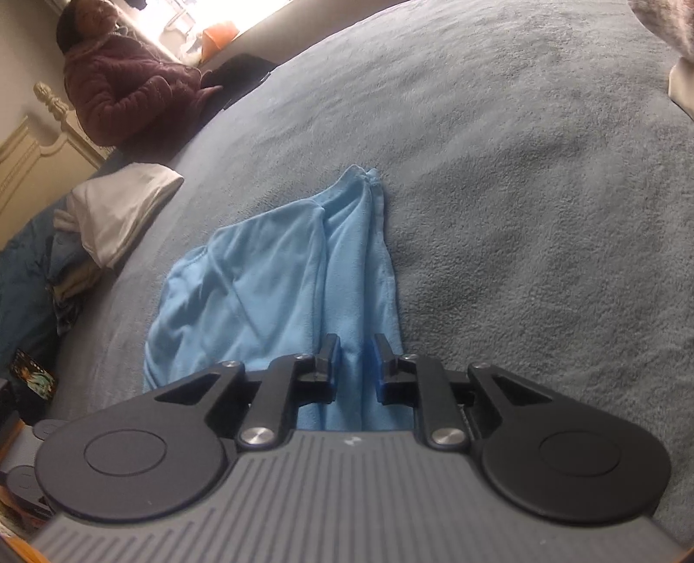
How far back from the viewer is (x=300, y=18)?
1.082 m

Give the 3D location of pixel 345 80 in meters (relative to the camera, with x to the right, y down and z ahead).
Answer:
(-0.008, -0.269, 0.401)

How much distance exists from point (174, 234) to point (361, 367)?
388 millimetres

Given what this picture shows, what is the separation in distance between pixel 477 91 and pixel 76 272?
72.7cm

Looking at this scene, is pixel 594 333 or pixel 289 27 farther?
pixel 289 27

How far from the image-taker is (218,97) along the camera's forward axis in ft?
2.807

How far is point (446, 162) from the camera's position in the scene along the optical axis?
0.205m

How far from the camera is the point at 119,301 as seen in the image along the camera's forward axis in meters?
0.419

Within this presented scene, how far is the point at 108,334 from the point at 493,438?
0.519m

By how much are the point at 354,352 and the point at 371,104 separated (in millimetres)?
276

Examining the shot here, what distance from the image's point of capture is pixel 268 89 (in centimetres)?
62.8

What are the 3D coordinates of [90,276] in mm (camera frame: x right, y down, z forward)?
(-536, 10, 509)

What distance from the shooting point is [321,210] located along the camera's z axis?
0.201 m

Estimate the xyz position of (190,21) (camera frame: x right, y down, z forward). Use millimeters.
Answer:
(-1063, -1658, 1454)

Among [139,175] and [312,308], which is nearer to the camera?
[312,308]

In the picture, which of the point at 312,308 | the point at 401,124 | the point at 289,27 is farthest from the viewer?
the point at 289,27

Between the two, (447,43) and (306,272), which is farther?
(447,43)

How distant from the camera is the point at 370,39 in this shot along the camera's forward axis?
490 millimetres

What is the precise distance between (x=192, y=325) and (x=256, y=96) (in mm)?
630

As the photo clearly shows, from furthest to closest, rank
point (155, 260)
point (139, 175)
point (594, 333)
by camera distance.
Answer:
point (139, 175) → point (155, 260) → point (594, 333)

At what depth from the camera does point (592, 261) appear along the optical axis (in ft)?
0.391

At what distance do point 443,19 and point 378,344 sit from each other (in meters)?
0.538

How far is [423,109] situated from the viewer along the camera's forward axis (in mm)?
257
